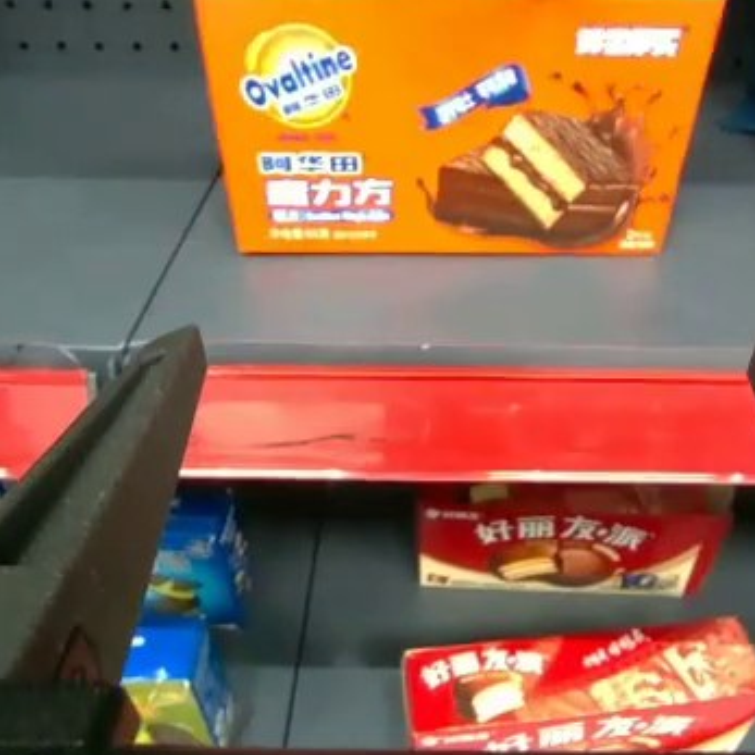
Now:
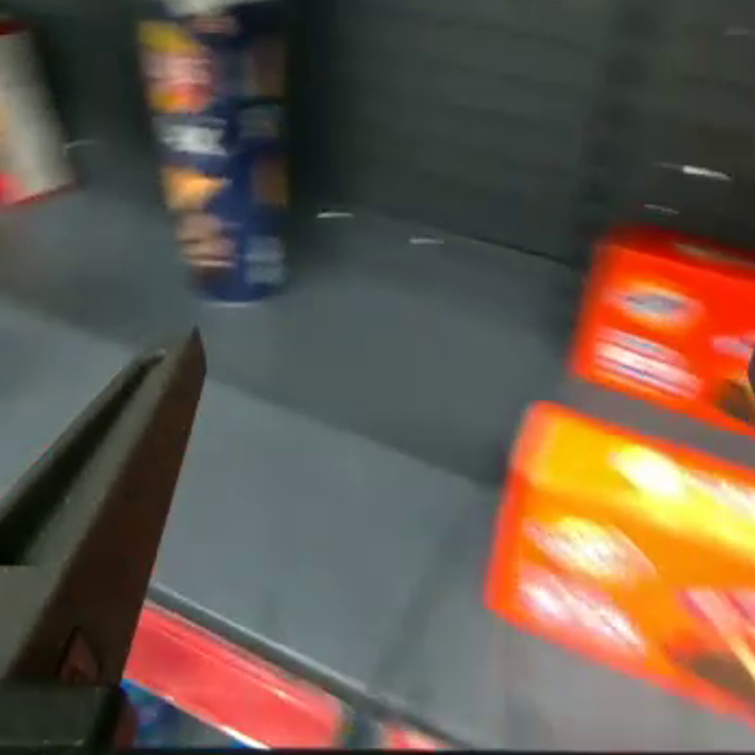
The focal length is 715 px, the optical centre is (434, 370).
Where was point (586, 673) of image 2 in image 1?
[339, 278]
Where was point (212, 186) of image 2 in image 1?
out of view
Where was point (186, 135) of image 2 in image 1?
out of view
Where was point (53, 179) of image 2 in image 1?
out of view
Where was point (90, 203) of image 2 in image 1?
out of view
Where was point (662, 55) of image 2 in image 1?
out of view
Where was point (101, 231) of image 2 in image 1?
out of view
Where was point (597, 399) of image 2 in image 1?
hidden
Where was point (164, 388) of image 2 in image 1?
on the gripper
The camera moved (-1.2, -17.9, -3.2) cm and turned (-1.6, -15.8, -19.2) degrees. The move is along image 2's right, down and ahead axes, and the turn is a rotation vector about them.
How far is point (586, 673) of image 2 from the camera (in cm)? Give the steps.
Same point in image 1: (339, 278)
Lens distortion: small
Without the rotation = (339, 278) rotated by (1.6, 15.8, 19.2) degrees = (573, 264)
Parallax in y = 264 - 673 = -409 px
Pixels from centre = 264 - 370 = -106 px
Depth = (focal length * move down - pixels from centre * move ahead) / parallax = (715 * (-17.9) - (-106) * (-3.2)) / (-409) = (-12798.5 - 339.2) / (-409) = -13137.7 / (-409) = 32.1 cm
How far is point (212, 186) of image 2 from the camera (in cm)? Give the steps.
Same point in image 1: out of view, so can't triangulate
Depth by eye ~ 43.4 cm
